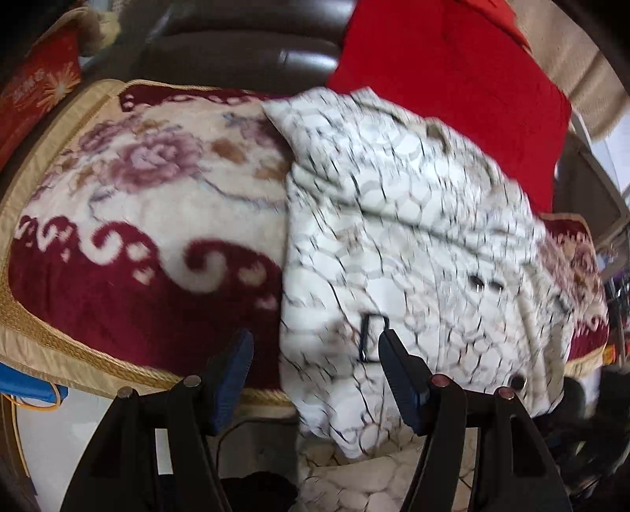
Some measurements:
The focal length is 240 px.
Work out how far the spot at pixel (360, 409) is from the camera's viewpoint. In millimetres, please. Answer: About 143 millimetres.
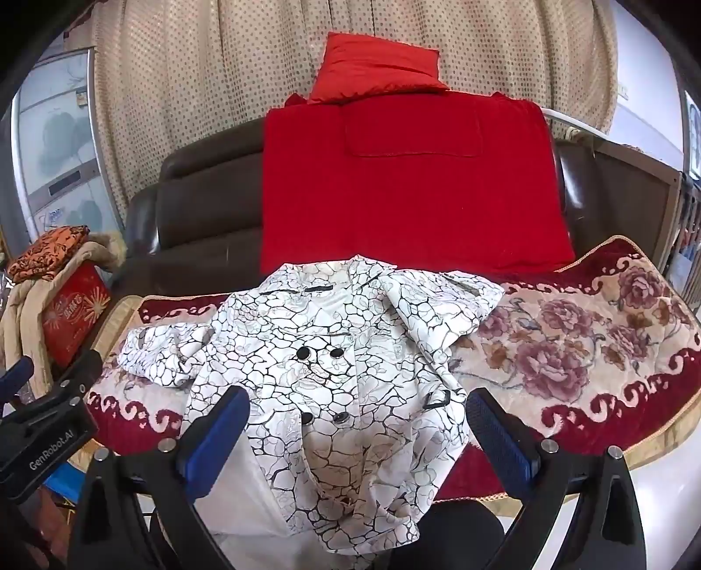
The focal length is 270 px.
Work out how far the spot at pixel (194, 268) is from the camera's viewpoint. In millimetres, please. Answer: About 729 millimetres.
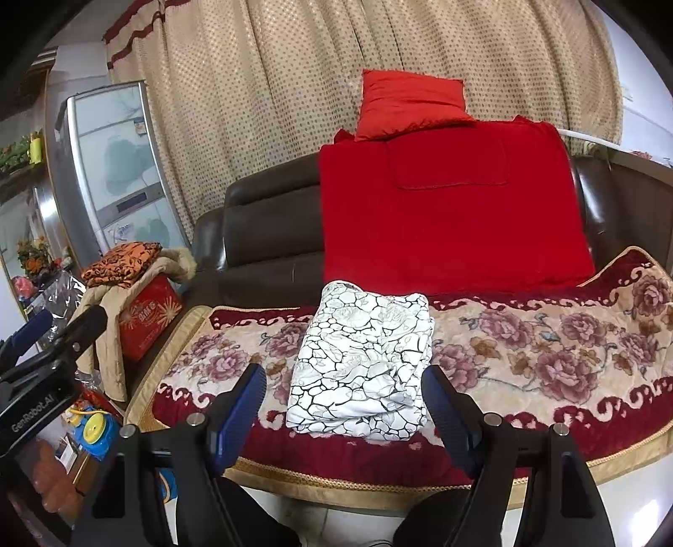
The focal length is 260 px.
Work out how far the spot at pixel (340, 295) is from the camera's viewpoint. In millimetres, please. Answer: About 613 millimetres.
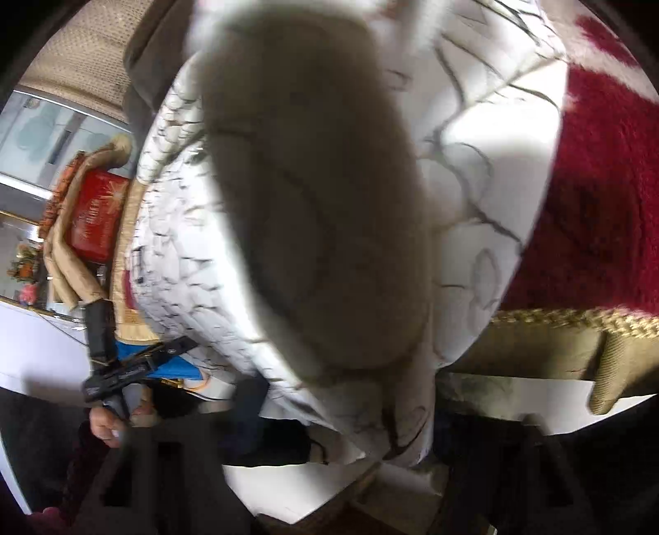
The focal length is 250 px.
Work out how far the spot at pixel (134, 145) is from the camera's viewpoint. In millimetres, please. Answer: About 603 millimetres.
